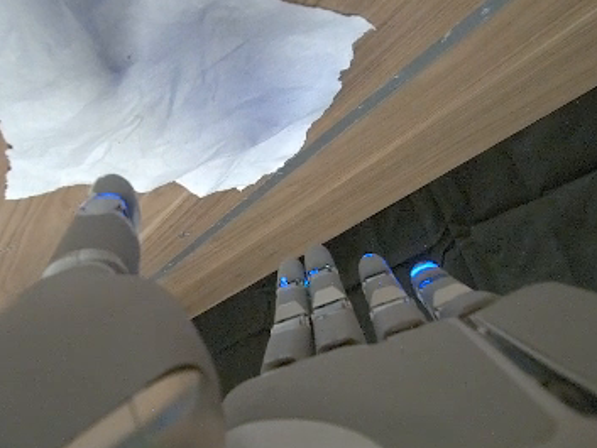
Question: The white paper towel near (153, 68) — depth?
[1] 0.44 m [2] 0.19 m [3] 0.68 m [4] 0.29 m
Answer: [2] 0.19 m

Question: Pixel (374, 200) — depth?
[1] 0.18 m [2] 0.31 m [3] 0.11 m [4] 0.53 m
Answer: [4] 0.53 m

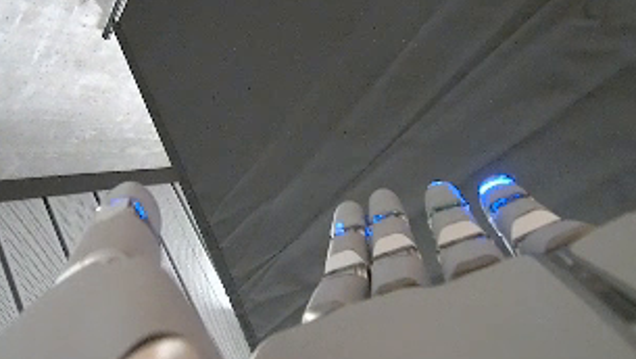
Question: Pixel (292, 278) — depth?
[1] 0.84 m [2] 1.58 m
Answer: [1] 0.84 m

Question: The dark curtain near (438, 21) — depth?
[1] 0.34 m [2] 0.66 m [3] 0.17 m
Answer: [2] 0.66 m

